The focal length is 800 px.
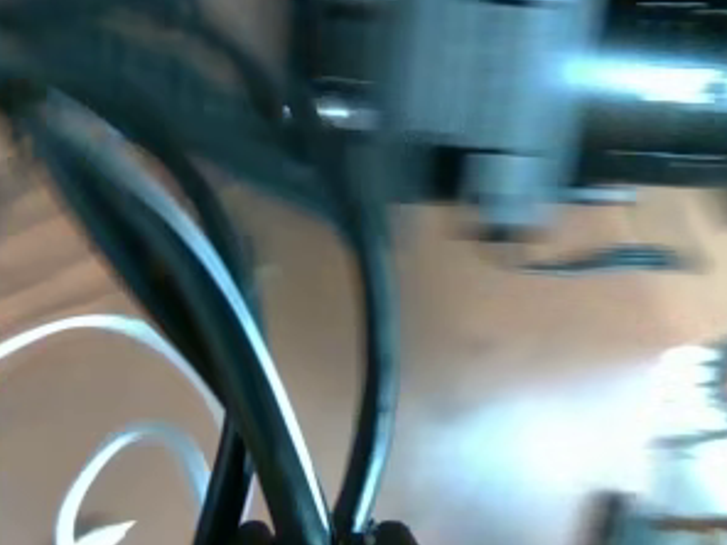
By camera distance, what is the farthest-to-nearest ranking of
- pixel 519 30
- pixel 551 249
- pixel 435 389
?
pixel 551 249, pixel 435 389, pixel 519 30

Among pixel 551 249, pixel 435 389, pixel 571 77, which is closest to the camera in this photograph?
pixel 571 77

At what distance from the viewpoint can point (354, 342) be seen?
526 mm

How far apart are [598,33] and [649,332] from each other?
0.813m

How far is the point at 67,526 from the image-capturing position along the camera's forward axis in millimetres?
338

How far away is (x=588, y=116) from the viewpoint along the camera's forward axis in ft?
0.572

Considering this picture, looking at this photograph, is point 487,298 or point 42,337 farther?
point 487,298

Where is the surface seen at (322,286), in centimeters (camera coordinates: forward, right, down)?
(52.3, -2.7, 0.9)

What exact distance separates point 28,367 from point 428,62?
276 mm

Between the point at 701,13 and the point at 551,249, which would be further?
the point at 551,249

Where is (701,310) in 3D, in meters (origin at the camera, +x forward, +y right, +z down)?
(0.979, 0.406, 0.046)

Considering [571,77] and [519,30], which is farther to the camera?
[571,77]

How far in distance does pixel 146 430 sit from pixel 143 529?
0.153ft

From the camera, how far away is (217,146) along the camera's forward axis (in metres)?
0.144

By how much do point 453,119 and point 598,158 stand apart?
5.0 centimetres

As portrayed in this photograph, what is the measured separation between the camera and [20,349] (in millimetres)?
351

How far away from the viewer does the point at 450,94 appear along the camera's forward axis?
5.66 inches

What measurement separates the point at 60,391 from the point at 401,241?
1.026ft

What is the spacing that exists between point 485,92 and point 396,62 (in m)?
0.017

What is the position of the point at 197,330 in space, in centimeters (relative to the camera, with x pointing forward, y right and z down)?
(10.0, -2.1, 0.7)

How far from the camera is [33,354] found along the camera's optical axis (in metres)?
0.355

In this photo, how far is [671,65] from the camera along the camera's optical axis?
0.569 ft

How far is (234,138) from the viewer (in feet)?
0.477
